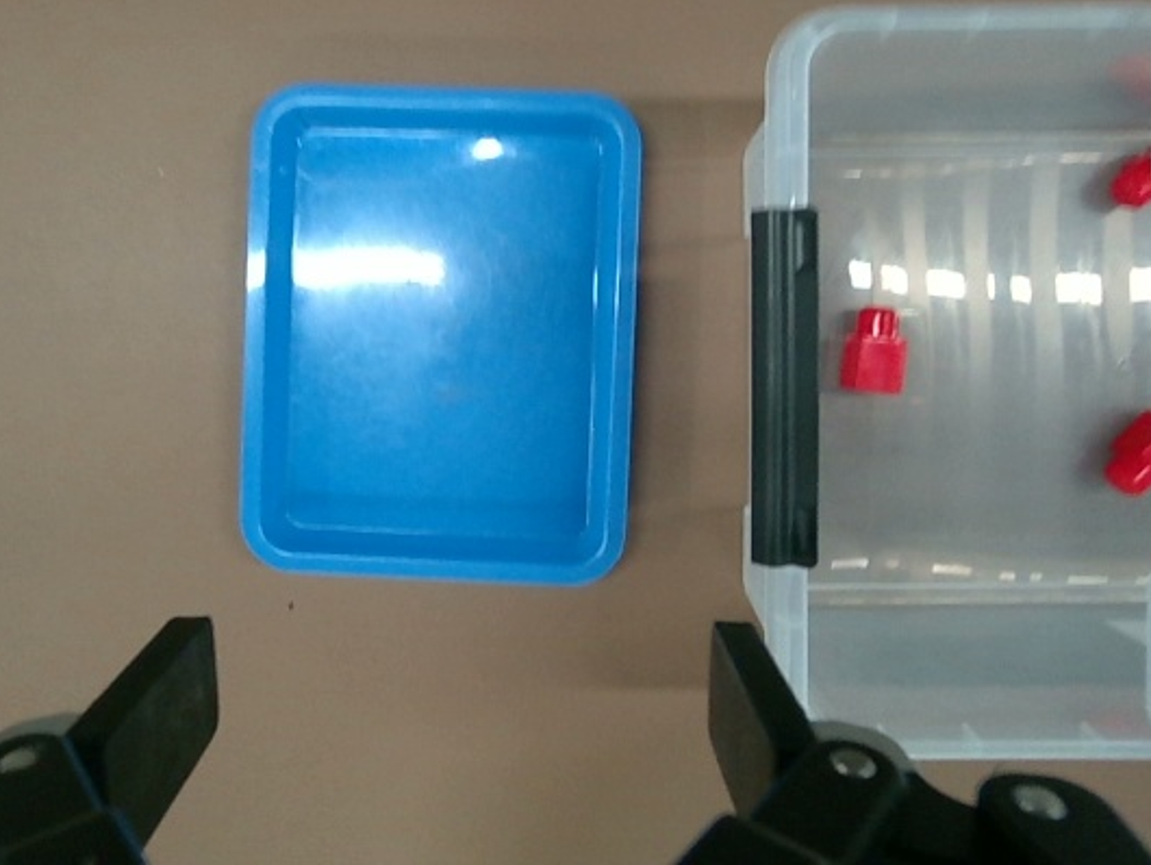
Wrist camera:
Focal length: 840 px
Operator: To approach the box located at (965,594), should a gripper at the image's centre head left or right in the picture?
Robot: right
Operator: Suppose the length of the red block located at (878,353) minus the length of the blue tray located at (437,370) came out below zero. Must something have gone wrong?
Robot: no
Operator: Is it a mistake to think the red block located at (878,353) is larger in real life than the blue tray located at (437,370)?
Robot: yes
